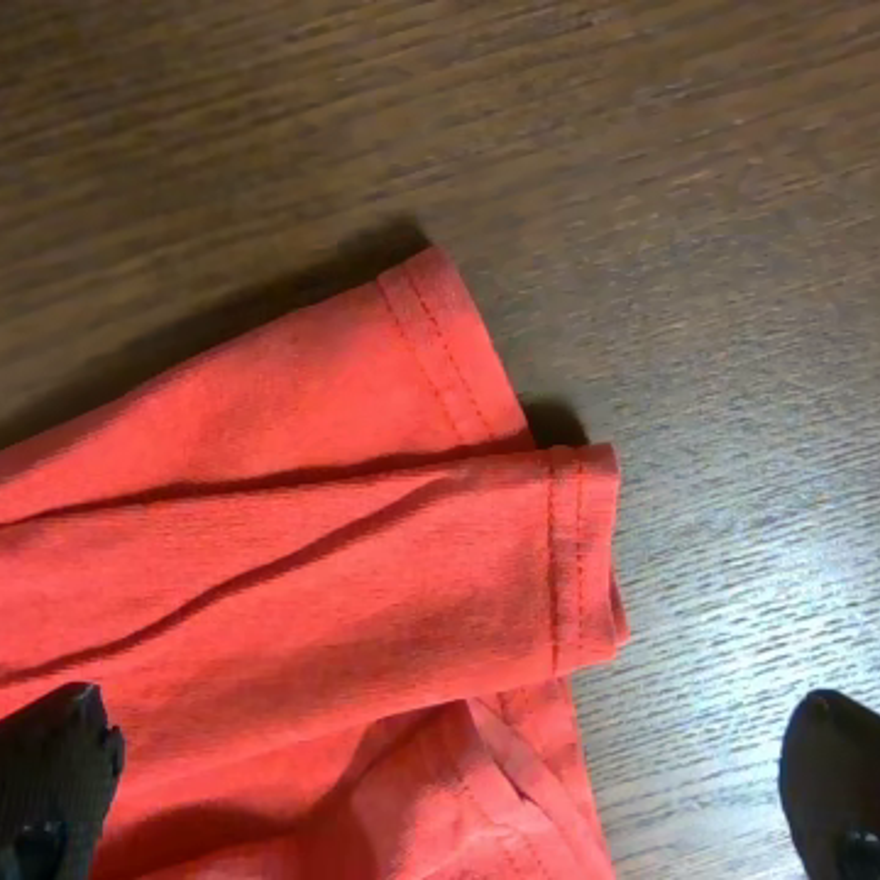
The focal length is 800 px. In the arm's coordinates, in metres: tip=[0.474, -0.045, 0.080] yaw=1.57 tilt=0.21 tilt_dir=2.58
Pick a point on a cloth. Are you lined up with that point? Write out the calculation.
Cloth: at (289, 548)
Going straight down, the gripper lands at: (407, 513)
Error right in the image ≈ -0.025 m
Error up in the image ≈ -0.008 m
Image right, in the arm's axes = (cos(yaw), sin(yaw)) = (cos(1.57), sin(1.57)) = (0.001, 1.000)
Image up, in the arm's axes = (-sin(yaw), cos(yaw)) = (-1.000, 0.001)
Move = error right · image right + error up · image up = -0.025 · (0.001, 1.000) + (-0.008) · (-1.000, 0.001) = (0.008, -0.025) m
Target = tip + move = (0.474, -0.045) + (0.008, -0.025) = (0.482, -0.070) m
Distance to move = √(0.008² + (-0.025)²) = 0.026 m
Lined up (within 0.02 m)? 0.026 ≥ 0.02, so no
